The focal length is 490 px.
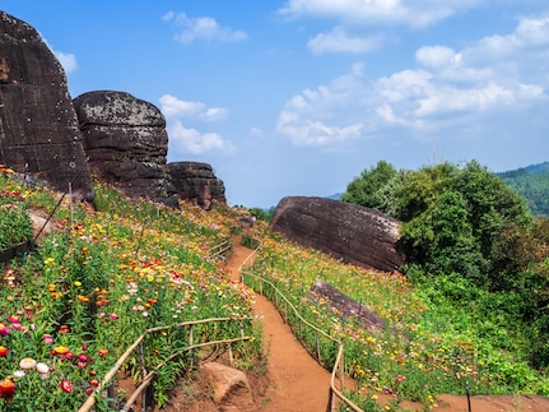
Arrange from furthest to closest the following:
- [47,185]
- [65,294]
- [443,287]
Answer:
[443,287], [47,185], [65,294]

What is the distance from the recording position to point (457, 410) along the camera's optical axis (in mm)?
10096

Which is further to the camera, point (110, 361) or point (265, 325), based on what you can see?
point (265, 325)

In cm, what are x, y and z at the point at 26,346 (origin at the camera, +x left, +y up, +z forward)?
(197, -111, 365)

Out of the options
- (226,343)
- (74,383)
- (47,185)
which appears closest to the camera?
(74,383)

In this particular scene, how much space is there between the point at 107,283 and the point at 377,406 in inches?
183

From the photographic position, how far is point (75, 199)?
649 inches

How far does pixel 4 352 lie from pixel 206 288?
7.84 metres

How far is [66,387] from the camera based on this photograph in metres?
3.10

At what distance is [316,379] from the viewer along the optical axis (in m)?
10.7

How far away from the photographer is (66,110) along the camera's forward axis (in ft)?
60.3

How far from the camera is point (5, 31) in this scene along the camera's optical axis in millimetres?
17487

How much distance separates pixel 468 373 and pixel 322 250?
761 inches

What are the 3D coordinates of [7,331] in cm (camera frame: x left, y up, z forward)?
(166, -77, 285)

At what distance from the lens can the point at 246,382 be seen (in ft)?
26.7

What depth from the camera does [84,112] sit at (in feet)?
83.9

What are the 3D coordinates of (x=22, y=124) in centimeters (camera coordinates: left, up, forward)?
(930, 301, 1720)

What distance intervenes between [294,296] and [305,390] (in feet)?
21.2

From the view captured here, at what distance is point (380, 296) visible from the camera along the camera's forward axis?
904 inches

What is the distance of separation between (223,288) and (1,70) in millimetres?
12439

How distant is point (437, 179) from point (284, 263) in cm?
1449

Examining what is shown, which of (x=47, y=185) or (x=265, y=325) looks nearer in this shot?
(x=265, y=325)

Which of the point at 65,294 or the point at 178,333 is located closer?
the point at 65,294
